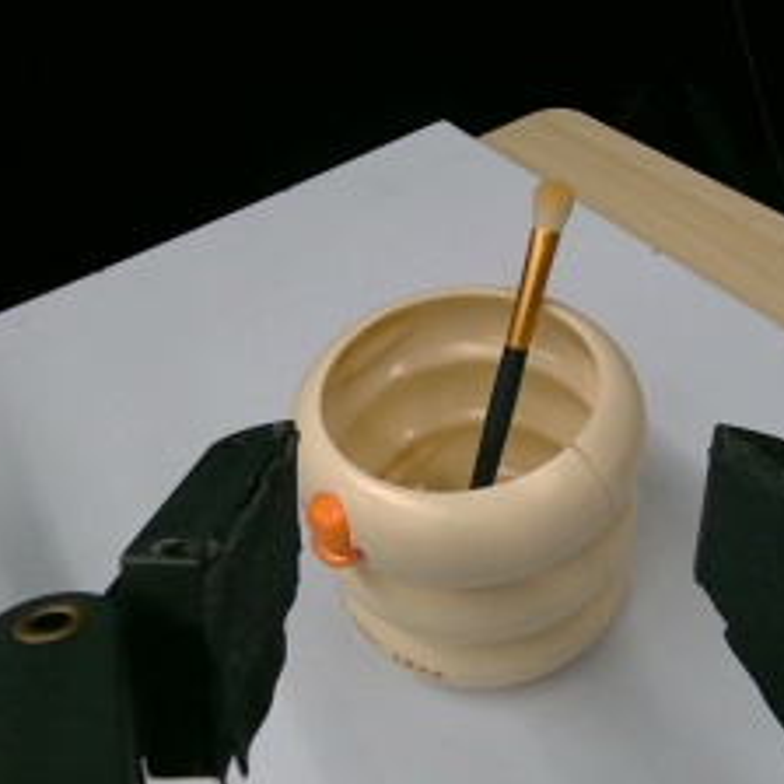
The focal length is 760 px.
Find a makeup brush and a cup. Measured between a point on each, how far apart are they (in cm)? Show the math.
Makeup brush: pixel (533, 288), depth ≈ 23.1 cm
Cup: pixel (481, 572), depth ≈ 19.6 cm
Gap in the image plane ≈ 8.1 cm
Depth gap = 23.1 − 19.6 = 3.5 cm
Straight-line distance = √(gap in the image plane² + depth gap²) = √(8.1² + 3.5²) = 8.8 cm
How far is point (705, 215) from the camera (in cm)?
45.0
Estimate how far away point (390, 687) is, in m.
0.259
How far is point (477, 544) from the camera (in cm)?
19.0
